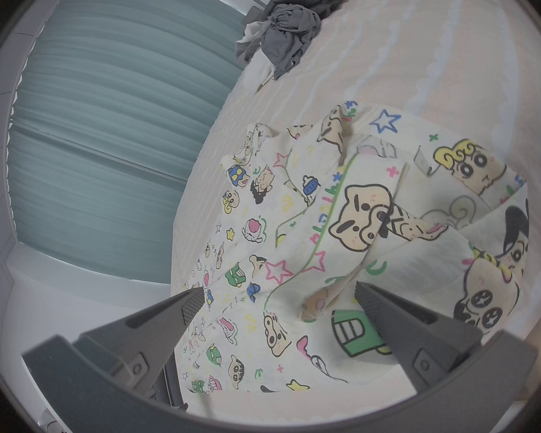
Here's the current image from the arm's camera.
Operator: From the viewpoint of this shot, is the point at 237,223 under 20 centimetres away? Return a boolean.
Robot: false
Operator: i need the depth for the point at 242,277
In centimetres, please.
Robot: I'd say 22.6 centimetres.
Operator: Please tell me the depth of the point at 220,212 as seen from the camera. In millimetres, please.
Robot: 375 millimetres, roughly.
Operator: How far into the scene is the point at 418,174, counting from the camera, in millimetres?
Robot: The camera is 81 millimetres from the point at 418,174.
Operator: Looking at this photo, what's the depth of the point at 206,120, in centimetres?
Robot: It's 124.1 centimetres away.
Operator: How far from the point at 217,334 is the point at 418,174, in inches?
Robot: Around 13.2 inches, point to point.
